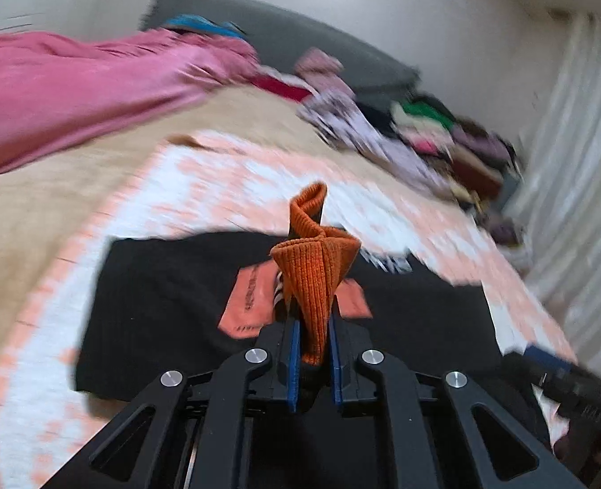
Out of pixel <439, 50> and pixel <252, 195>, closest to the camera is pixel <252, 195>.
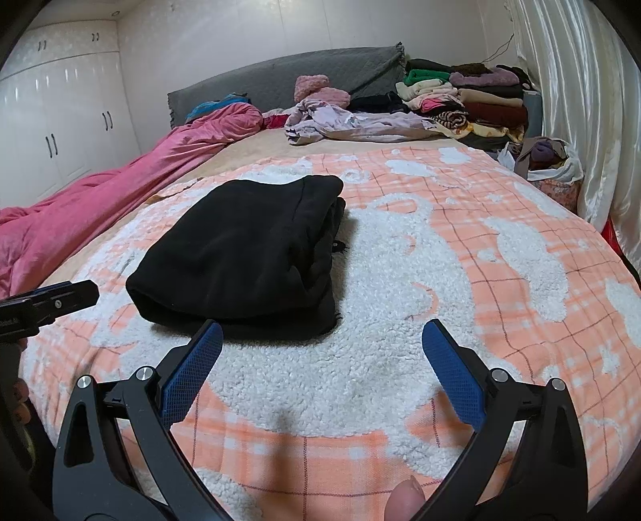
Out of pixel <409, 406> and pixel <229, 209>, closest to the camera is pixel <409, 406>.
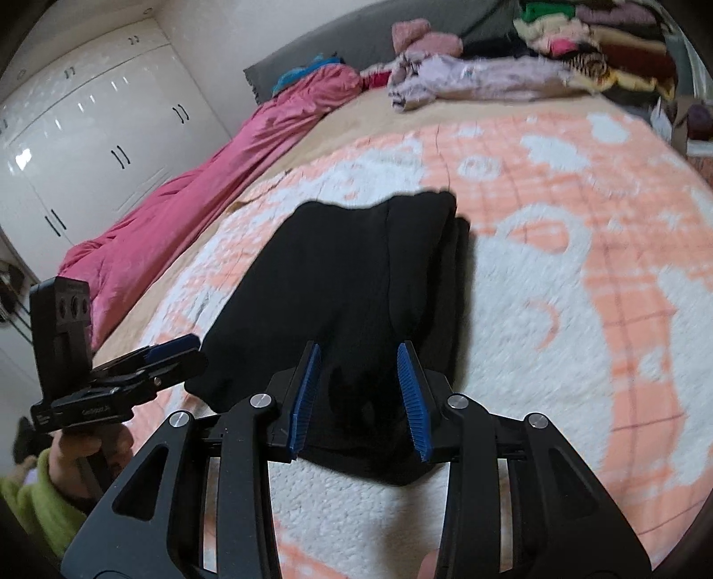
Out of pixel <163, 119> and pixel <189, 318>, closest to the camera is pixel <189, 318>.
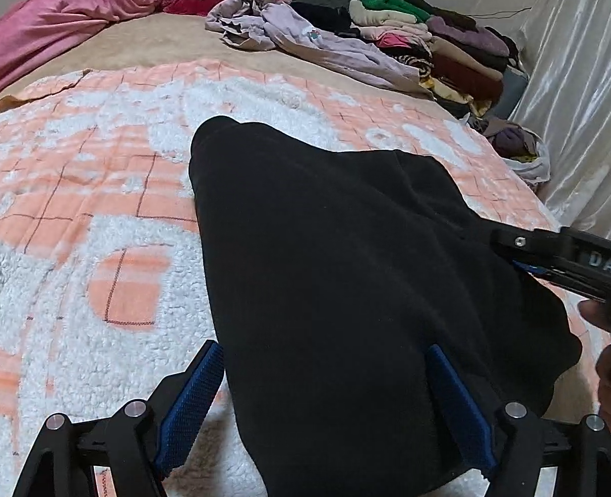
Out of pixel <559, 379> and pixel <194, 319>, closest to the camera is pixel <194, 319>.
